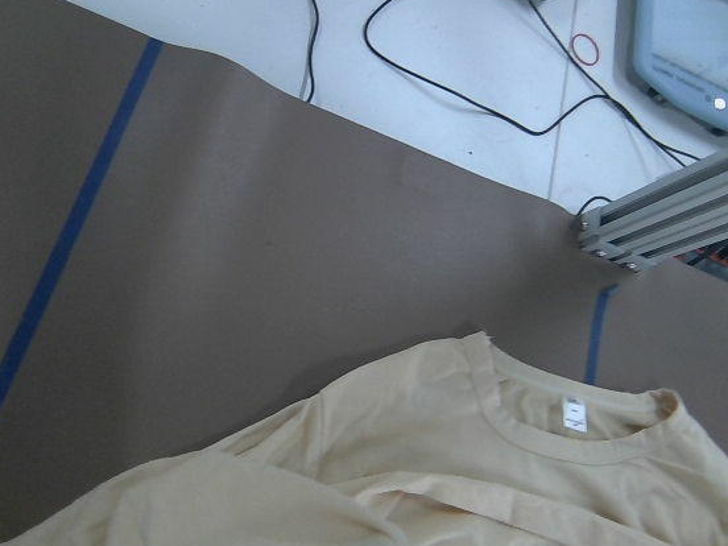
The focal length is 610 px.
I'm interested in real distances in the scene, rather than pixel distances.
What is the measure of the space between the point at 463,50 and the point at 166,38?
317 millimetres

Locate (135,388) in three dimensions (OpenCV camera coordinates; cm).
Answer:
(-13.8, 7.0, 36.7)

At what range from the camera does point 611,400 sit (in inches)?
19.14

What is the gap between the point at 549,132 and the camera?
27.19 inches

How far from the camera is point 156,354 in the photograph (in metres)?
0.377

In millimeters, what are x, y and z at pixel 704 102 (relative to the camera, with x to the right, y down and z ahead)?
(415, -208, 753)

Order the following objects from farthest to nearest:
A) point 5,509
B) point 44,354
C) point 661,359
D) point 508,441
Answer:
1. point 661,359
2. point 508,441
3. point 44,354
4. point 5,509

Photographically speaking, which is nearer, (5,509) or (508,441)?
(5,509)

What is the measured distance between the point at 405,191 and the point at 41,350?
0.896 ft

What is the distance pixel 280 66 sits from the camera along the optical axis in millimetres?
582

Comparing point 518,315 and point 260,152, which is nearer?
point 260,152

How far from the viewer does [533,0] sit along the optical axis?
0.733 m

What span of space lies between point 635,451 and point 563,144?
35.4 cm

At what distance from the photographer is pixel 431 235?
1.551 feet

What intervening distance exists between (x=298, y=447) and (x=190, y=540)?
0.094m

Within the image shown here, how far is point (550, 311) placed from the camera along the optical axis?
496 millimetres

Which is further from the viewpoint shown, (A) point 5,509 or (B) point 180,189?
(B) point 180,189

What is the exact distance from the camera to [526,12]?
0.725 metres

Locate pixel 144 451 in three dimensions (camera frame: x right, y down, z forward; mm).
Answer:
(-130, 105, 361)

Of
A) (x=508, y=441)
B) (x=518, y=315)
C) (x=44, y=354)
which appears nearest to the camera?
(x=44, y=354)

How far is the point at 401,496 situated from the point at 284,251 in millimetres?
181

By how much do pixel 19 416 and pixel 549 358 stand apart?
36.8 centimetres

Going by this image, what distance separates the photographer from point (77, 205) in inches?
15.03
